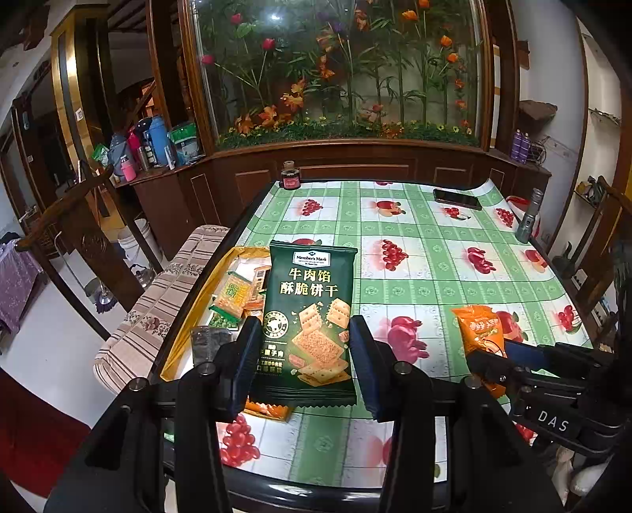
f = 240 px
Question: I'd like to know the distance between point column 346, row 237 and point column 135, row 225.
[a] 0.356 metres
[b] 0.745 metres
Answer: b

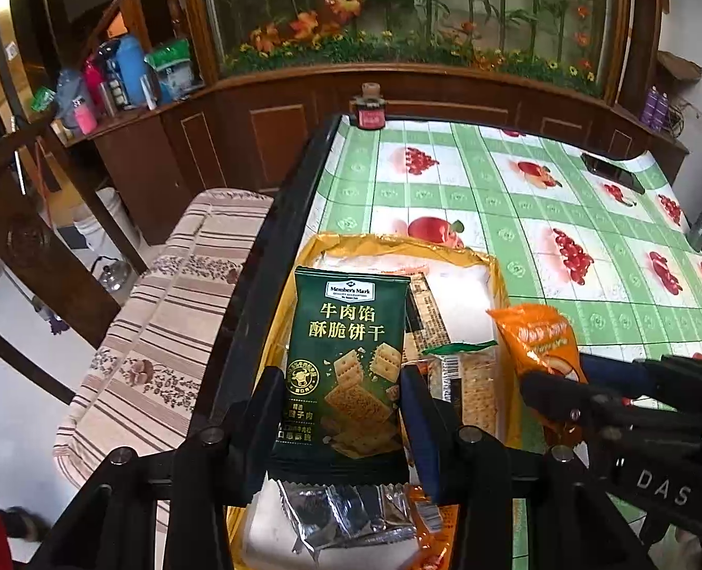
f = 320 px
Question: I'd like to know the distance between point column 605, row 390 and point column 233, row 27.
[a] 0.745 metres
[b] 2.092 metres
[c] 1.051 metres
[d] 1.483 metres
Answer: d

